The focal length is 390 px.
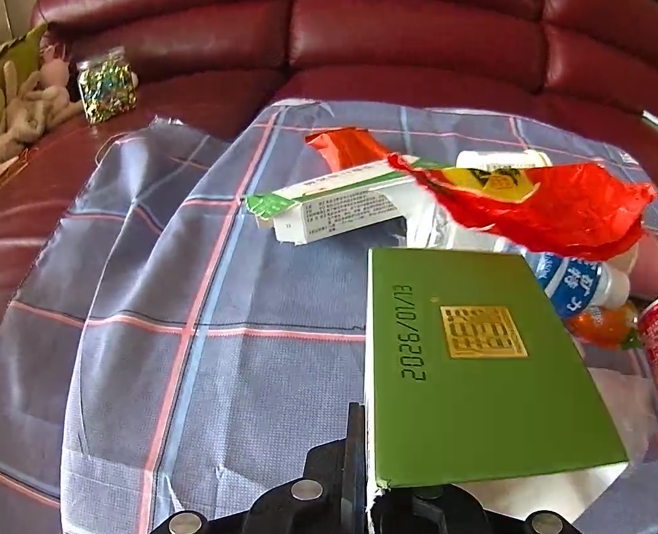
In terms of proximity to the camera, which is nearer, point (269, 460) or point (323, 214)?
point (269, 460)

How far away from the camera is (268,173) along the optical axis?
40.0 cm

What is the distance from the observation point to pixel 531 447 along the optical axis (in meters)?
0.073

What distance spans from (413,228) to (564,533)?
0.805 feet

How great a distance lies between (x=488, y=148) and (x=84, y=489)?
52.4cm

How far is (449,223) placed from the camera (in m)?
0.219

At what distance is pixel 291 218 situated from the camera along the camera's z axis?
26.4 centimetres

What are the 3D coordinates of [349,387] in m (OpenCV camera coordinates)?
(0.012, 0.072, 0.224)

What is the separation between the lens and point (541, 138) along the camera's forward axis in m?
0.474

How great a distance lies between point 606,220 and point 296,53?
0.939 metres

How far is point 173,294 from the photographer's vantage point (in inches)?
11.10

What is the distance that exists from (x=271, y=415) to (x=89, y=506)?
5.20 inches

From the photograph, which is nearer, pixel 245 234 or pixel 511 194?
pixel 511 194

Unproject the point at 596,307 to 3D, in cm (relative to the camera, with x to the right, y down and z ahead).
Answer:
(18.8, 2.3, 22.6)

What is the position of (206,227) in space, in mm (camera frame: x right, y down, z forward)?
(-111, -38, 338)

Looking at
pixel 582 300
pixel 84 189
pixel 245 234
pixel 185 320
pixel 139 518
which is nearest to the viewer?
pixel 139 518

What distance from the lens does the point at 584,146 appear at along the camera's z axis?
469 mm

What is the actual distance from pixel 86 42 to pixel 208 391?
4.107 feet

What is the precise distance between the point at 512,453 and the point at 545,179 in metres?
0.206

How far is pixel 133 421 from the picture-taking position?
0.206 meters

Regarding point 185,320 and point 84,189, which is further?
point 84,189

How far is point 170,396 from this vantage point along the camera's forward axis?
0.724ft

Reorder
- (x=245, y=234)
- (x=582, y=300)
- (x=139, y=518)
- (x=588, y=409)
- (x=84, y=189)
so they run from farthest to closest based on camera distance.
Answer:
(x=84, y=189), (x=245, y=234), (x=582, y=300), (x=139, y=518), (x=588, y=409)
